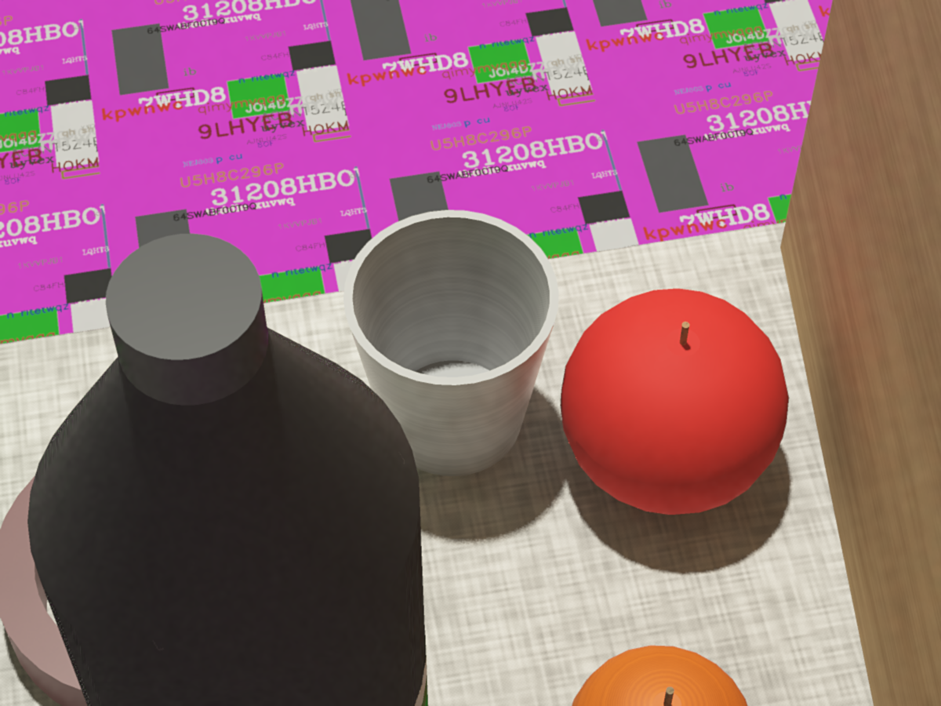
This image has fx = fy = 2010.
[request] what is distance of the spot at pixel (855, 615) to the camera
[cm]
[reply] 69.4
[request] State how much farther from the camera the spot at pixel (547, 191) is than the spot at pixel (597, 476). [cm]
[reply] 89.7
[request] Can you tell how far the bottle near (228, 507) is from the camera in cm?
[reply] 40.8
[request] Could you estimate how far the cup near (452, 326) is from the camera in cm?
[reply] 73.6
